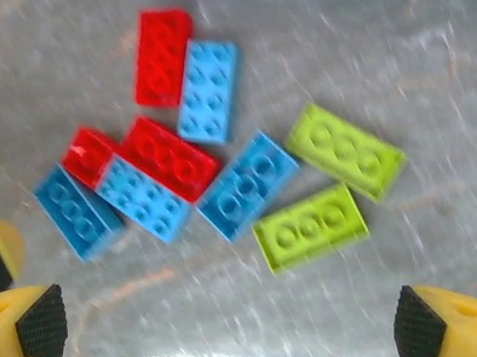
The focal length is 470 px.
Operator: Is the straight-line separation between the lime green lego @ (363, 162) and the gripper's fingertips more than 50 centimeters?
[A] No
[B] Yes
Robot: A
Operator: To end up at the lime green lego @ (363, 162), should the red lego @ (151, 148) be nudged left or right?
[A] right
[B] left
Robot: A
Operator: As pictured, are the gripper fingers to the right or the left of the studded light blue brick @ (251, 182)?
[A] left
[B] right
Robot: A
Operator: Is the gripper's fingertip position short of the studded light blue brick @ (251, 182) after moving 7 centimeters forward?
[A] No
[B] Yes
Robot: B
